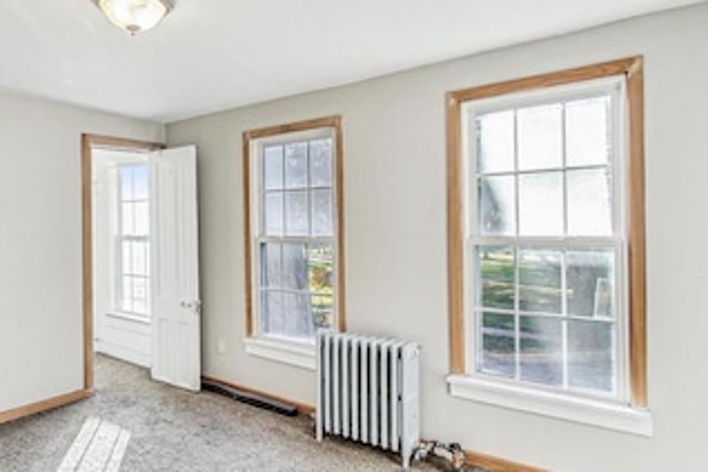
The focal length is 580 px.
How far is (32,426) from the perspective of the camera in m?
3.63

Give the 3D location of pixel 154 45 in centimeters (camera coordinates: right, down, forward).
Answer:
(-105, -99, 297)

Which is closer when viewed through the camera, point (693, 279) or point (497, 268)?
point (693, 279)

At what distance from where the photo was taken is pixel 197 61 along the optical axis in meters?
3.26

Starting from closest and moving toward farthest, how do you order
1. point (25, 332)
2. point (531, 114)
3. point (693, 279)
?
1. point (693, 279)
2. point (531, 114)
3. point (25, 332)

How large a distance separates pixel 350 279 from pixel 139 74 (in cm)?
185

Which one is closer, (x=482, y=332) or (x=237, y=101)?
(x=482, y=332)

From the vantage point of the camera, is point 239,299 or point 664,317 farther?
point 239,299

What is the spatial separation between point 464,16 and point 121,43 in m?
1.68

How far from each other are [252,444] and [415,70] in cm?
249

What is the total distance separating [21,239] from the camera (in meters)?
3.88

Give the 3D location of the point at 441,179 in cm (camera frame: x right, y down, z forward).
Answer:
(48, -32, 348)

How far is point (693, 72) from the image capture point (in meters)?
2.79

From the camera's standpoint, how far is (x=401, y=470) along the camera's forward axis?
127 inches

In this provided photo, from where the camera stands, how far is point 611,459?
2.95 m

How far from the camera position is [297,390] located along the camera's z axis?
4.17 meters

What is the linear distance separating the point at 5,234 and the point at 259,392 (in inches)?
86.0

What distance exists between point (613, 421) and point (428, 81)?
2059mm

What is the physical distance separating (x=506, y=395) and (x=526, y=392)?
4.5 inches

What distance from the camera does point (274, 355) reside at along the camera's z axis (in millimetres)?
4276

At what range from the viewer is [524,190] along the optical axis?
10.8 ft

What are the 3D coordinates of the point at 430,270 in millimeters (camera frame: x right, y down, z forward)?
(426, 214, 3523)

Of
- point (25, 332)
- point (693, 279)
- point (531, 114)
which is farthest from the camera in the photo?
point (25, 332)
